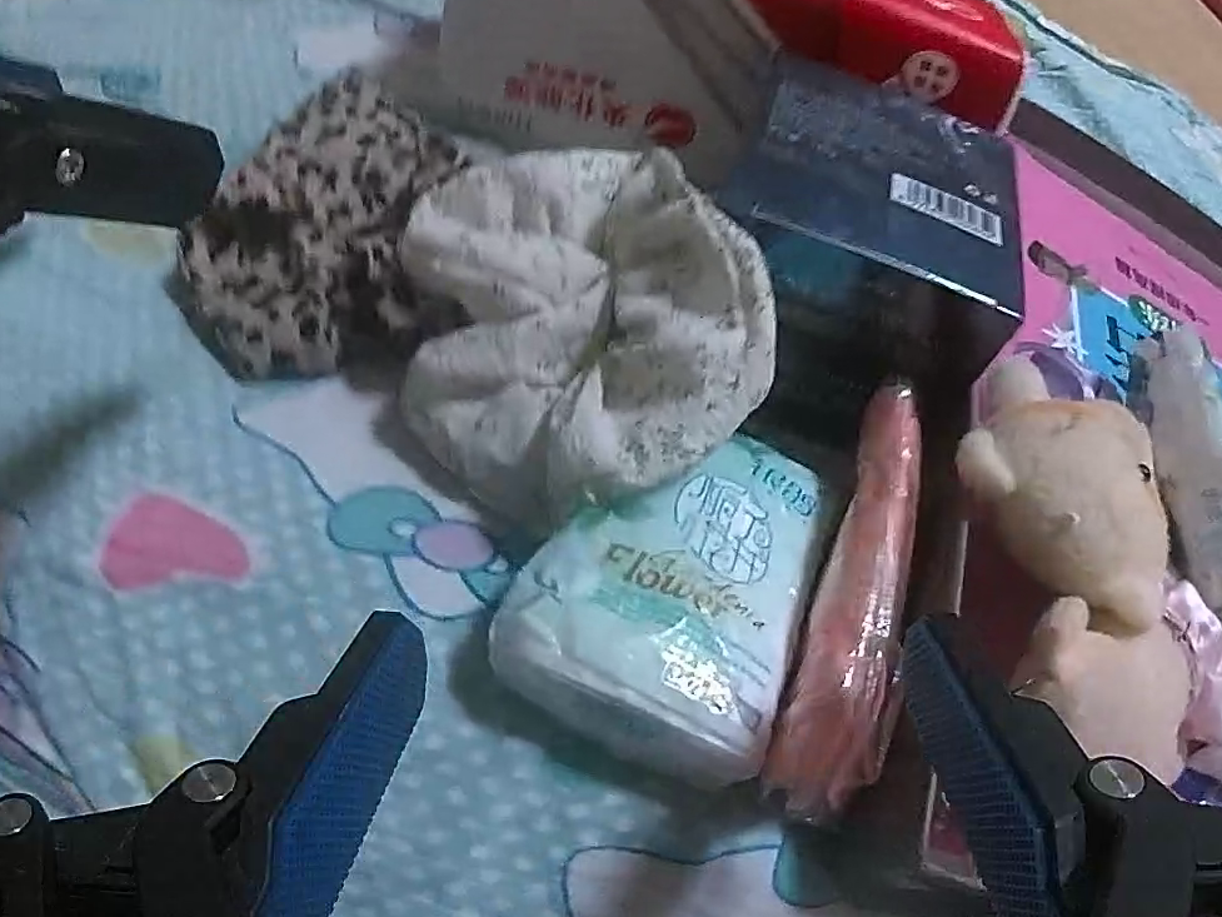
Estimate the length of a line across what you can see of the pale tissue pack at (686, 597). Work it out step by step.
True size ~ 5.3 cm
Edge pixels: (542, 548), (797, 636)
Size in pixels = sqrt((797 - 542)**2 + (636 - 548)**2) = 270 px
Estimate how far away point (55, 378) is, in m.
0.15
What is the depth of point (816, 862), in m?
0.14
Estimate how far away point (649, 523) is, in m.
0.15
